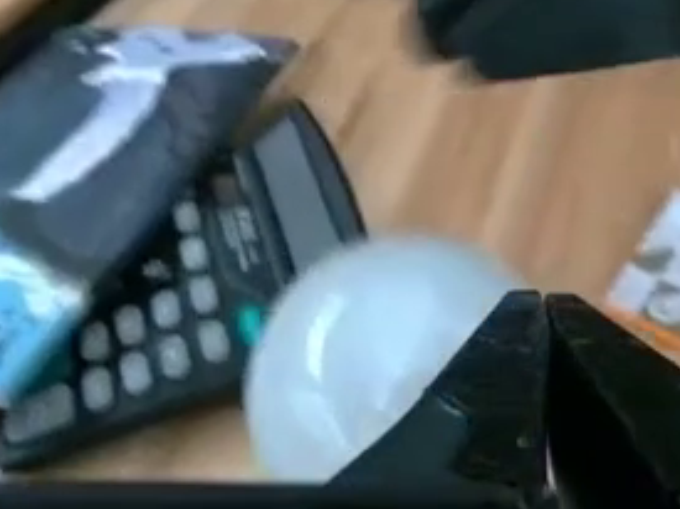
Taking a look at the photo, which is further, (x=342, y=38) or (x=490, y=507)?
(x=342, y=38)

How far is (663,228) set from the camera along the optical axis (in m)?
0.323

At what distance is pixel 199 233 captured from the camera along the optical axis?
0.322m

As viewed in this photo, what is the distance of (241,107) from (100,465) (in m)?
0.158

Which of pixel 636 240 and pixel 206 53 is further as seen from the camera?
pixel 206 53

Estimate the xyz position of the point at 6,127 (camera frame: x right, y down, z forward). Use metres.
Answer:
(-0.155, -0.061, 0.393)

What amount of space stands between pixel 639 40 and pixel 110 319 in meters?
0.225

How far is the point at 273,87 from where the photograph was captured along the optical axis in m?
0.424

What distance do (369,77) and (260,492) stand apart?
1.317 feet

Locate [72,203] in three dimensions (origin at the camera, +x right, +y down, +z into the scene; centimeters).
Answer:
(-10.6, -2.1, 33.7)

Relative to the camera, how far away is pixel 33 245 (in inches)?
12.68

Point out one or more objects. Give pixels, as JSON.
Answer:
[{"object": "lightbulb", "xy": [359, 344]}]

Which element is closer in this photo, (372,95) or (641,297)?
(641,297)

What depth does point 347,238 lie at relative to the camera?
28.6 cm

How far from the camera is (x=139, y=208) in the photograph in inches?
12.81

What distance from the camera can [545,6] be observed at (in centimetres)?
12.7

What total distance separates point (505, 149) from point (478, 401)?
0.315 m

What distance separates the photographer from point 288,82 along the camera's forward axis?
0.428 meters
